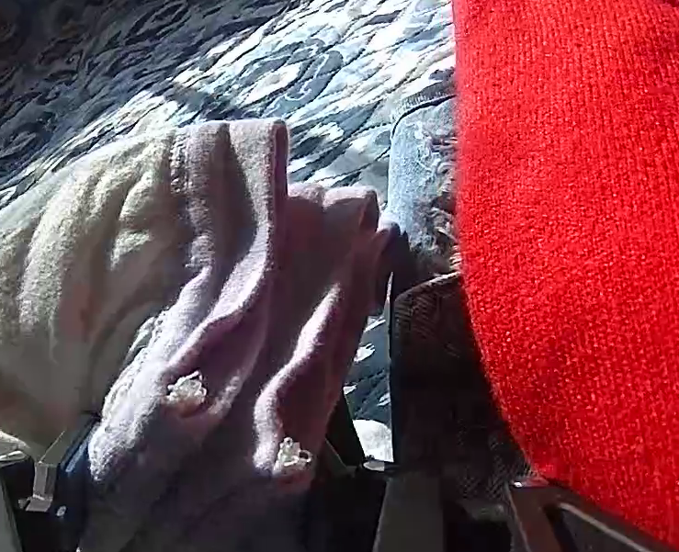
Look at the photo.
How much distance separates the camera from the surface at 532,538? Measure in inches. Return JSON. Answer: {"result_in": 2.9}
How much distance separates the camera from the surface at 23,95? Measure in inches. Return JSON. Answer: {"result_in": 38.9}
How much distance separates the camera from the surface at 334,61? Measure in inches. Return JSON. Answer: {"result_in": 22.9}
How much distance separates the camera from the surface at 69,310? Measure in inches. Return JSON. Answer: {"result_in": 4.6}
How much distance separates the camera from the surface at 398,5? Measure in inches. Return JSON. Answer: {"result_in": 24.3}
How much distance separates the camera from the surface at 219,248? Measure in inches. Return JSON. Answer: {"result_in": 4.7}
